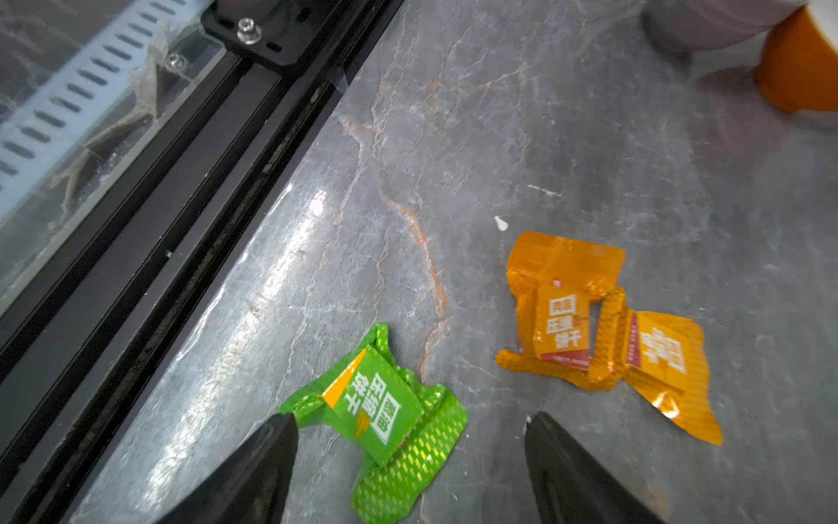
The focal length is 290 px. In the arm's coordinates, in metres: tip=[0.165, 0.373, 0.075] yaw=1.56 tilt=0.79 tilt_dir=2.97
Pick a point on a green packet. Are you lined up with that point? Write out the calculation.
Green packet: at (406, 419)
Where the gripper would land if lowered straight down: (396, 407)
Offset right in the picture: about 0.005 m
Offset up in the picture: about -0.005 m
Picture right, in the arm's axes = (cos(yaw), sin(yaw)) = (cos(1.56), sin(1.56)) = (0.011, 1.000)
Picture up, in the arm's axes = (-sin(yaw), cos(yaw)) = (-1.000, 0.011)
Move = offset right * picture right + offset up * picture up = 0.005 * (0.011, 1.000) + (-0.005) * (-1.000, 0.011) = (0.005, 0.005) m
Target = tip + move = (0.165, 0.373) + (0.005, 0.005) = (0.170, 0.378) m
Distance to move = sqrt(0.005^2 + 0.005^2) = 0.007 m
Lined up (within 0.02 m)? 0.007 < 0.02, so yes
